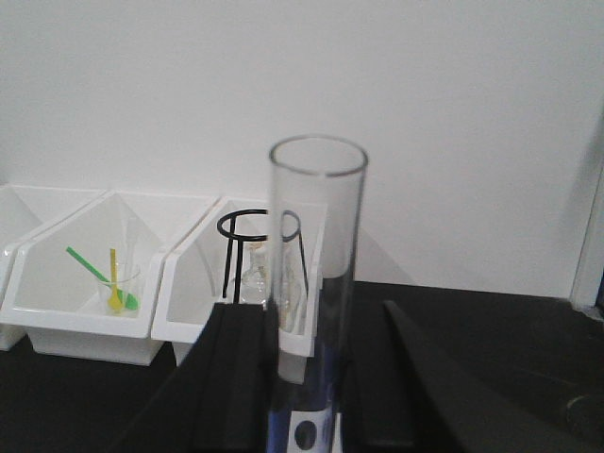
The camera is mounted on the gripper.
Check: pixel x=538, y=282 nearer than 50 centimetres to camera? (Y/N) N
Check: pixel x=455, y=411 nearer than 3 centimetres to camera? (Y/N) N
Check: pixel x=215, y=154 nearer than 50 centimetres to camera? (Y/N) N
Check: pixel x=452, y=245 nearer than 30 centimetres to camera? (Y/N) N
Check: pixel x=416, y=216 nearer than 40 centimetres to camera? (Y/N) N
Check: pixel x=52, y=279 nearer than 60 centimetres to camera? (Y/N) Y
